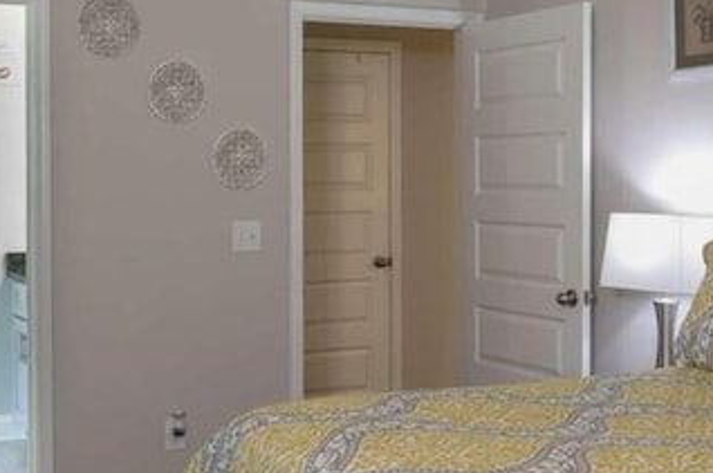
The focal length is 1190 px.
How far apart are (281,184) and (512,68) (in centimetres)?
100

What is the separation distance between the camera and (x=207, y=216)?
4451mm

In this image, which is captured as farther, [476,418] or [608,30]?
[608,30]

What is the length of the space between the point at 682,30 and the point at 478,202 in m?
1.18

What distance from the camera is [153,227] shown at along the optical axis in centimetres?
435

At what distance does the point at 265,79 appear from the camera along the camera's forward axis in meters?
4.55

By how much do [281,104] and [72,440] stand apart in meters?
1.49

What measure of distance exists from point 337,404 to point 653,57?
206cm

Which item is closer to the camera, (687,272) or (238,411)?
(687,272)

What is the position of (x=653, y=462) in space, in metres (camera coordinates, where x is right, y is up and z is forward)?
(0.52, -0.40, 2.15)

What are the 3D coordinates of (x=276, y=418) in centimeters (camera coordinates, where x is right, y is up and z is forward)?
(-17, -39, 254)

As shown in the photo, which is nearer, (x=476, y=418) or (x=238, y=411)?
(x=476, y=418)

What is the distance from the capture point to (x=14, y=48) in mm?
5835

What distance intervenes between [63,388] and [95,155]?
2.77 ft

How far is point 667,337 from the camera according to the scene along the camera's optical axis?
3.83 metres

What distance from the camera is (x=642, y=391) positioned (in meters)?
2.91

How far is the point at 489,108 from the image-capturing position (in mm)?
4772

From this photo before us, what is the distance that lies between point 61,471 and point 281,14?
1.90m

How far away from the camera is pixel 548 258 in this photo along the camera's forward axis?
14.8 feet

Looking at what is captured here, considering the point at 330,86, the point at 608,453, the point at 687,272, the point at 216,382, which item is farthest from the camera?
the point at 330,86

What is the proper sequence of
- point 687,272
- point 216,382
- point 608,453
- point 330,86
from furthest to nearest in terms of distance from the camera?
1. point 330,86
2. point 216,382
3. point 687,272
4. point 608,453

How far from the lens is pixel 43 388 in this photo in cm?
416

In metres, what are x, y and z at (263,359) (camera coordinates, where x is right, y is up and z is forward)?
(-0.36, -0.48, 4.59)
